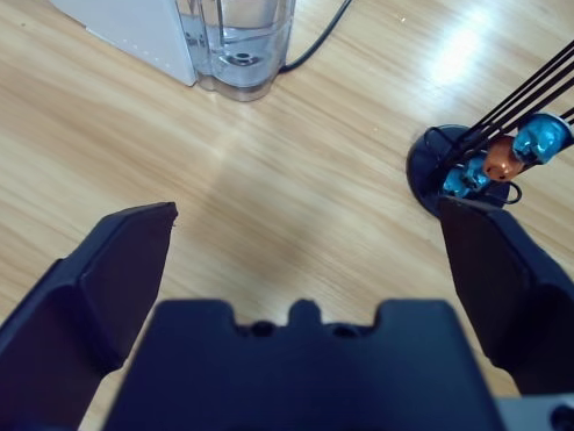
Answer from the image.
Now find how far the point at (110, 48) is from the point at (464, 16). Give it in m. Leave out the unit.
0.404

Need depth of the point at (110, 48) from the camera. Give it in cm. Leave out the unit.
36.0

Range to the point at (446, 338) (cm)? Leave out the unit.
5.2

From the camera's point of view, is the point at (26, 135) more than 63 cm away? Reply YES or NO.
NO

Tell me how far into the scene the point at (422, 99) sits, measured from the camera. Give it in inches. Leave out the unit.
14.9

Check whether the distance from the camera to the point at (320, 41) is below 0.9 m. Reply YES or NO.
YES

